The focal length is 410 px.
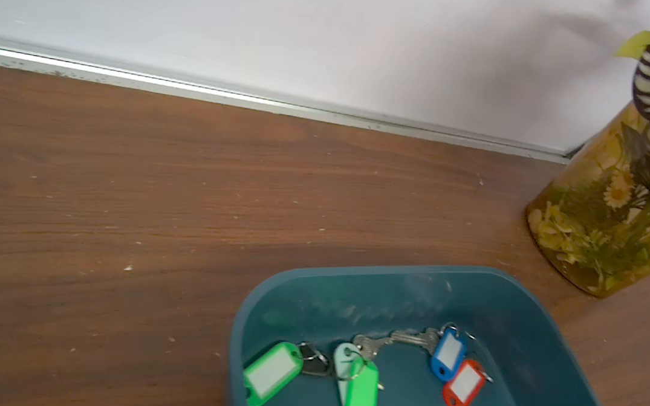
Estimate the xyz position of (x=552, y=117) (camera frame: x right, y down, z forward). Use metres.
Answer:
(0.345, -0.117, 0.619)

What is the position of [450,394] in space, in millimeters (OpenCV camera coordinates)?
(94, 136, 291)

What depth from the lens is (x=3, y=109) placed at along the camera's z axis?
0.304 meters

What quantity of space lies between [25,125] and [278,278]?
0.218 m

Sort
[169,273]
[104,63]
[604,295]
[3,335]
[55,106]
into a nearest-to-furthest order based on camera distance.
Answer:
1. [3,335]
2. [169,273]
3. [55,106]
4. [104,63]
5. [604,295]

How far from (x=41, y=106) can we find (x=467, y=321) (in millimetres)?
369

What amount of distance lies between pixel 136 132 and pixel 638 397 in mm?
532

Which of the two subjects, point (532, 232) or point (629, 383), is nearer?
point (629, 383)

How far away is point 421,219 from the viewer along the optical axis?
420mm

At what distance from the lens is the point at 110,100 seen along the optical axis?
0.349m

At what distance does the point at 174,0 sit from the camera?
0.363 m

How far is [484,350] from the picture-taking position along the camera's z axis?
0.330m

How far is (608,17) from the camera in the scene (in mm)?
500

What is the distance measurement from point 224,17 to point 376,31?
0.153 metres

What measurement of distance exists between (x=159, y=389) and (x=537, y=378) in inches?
10.38

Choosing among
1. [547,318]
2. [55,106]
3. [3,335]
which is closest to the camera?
[3,335]

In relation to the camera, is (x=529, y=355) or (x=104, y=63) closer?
(x=529, y=355)

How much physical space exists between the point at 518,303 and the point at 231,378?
23.6 cm

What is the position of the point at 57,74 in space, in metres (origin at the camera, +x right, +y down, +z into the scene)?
(-0.215, -0.094, 0.347)

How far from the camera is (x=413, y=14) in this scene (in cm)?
43.3

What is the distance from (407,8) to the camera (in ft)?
1.402

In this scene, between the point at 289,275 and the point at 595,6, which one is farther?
the point at 595,6

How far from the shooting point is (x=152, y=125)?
1.148ft
